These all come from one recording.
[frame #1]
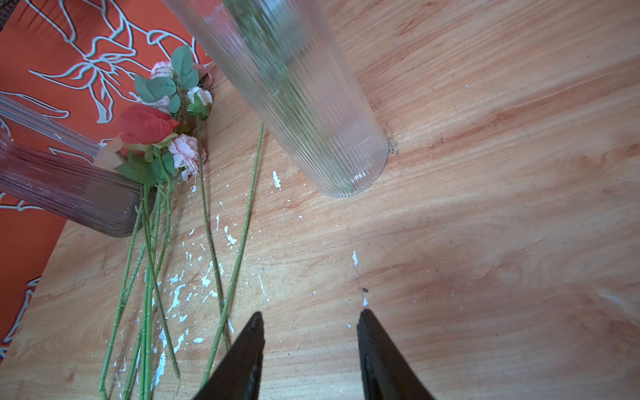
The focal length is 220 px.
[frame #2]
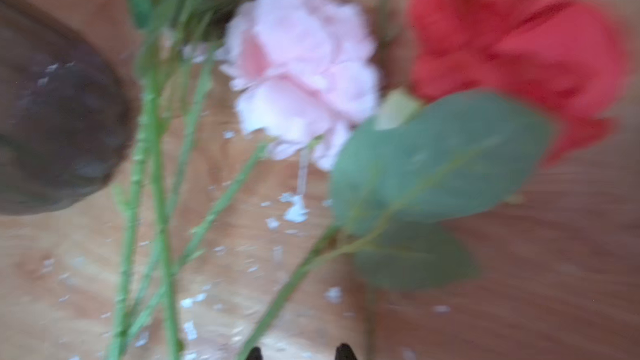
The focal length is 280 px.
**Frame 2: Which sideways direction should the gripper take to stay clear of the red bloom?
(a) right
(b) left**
(b)

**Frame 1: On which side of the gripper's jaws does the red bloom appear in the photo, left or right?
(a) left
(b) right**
(a)

